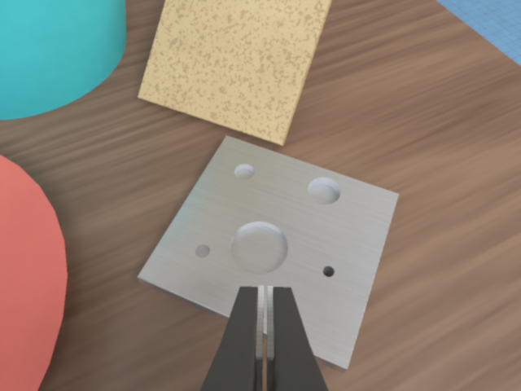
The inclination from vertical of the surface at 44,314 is 70 degrees.
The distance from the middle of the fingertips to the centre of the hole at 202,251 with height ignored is 4.4cm.
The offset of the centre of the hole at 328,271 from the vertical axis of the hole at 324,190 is 4.2cm.
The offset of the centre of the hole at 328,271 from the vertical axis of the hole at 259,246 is 3.2cm.
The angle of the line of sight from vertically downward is 33 degrees.
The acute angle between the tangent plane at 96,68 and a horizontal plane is 77 degrees.
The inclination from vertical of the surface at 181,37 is 52 degrees.
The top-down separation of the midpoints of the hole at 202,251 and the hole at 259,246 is 2.5cm.
